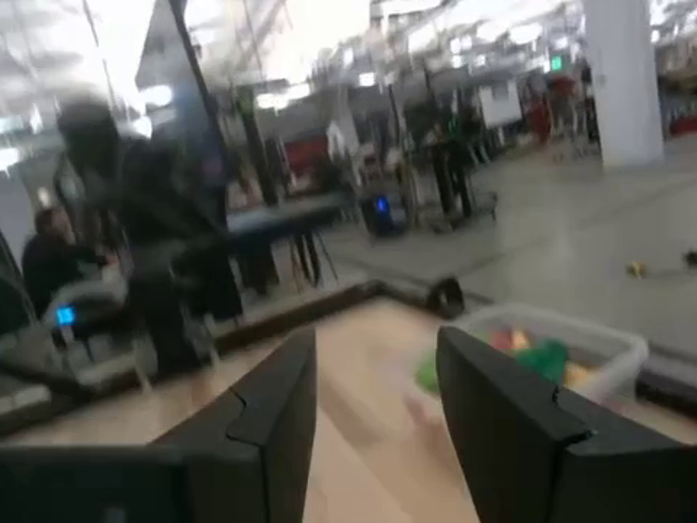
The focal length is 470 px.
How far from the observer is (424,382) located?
1.428 ft

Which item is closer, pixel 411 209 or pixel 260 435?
pixel 260 435

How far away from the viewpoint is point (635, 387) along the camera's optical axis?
0.407 m

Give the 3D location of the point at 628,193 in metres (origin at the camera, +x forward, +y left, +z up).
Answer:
(4.628, -2.696, 0.652)

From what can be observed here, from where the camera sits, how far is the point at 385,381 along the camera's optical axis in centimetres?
54.8

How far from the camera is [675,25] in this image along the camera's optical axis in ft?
16.116

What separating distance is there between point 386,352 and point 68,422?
457mm

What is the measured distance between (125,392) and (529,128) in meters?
5.772

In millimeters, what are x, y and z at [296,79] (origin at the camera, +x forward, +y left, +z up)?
(5023, 554, 1941)

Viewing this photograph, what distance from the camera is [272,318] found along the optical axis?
2.717ft

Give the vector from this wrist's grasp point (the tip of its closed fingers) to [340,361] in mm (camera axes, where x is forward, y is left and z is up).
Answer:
(525, 18, -114)

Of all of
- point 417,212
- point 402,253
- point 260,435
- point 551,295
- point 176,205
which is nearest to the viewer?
point 260,435

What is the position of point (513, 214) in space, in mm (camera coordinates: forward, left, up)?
(5087, -1749, 502)

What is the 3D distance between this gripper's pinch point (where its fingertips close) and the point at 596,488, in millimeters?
61

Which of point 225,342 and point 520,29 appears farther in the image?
point 520,29

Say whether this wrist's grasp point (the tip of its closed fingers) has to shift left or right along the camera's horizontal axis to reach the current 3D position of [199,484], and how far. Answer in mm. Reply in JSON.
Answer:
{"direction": "left", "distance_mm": 19}

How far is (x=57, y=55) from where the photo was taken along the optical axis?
12.641 feet

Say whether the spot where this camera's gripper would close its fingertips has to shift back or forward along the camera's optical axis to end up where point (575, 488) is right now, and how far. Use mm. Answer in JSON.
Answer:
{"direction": "back", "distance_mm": 53}

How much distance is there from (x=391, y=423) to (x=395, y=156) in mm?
5180

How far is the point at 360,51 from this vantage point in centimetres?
508.6

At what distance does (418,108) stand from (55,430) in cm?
526.8

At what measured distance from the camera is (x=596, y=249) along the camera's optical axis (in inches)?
135.93

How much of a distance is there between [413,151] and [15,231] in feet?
13.385

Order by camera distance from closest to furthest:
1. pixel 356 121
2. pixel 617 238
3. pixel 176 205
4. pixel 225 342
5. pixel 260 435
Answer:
pixel 260 435
pixel 176 205
pixel 225 342
pixel 617 238
pixel 356 121

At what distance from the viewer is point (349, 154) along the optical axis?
5.361 meters

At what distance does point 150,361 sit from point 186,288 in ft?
0.420
